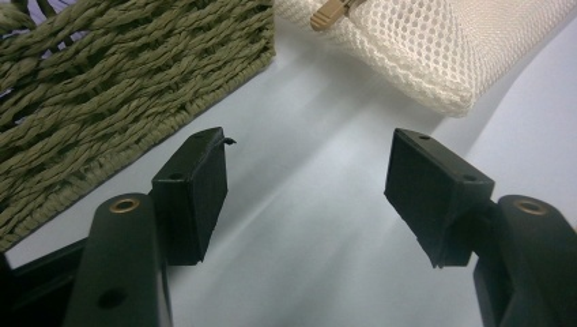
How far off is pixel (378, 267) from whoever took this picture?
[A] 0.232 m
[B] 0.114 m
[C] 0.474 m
[B] 0.114 m
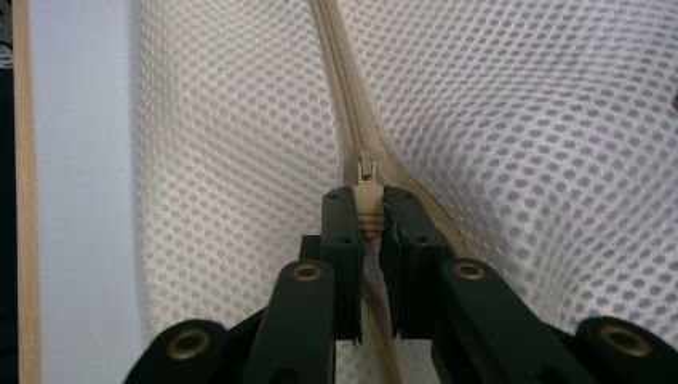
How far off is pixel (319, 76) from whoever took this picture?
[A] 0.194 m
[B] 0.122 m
[B] 0.122 m
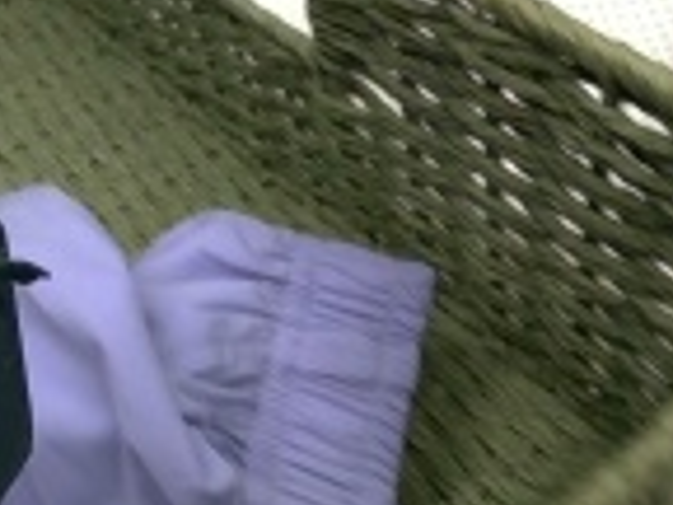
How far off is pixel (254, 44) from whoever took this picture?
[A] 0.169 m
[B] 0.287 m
[B] 0.287 m
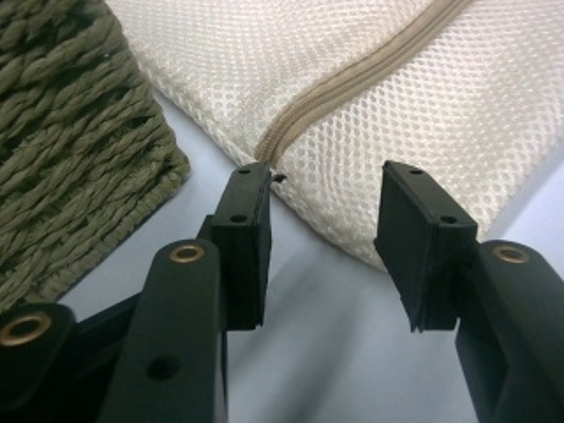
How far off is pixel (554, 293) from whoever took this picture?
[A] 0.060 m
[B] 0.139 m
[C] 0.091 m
[A] 0.060 m
